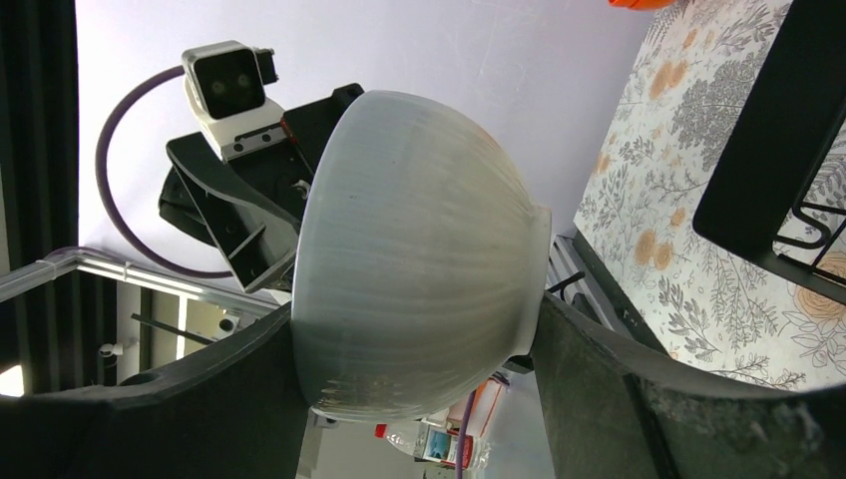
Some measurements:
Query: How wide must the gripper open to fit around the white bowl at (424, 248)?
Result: 7.0 cm.
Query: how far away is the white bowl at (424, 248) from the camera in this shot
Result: 10.7 cm.
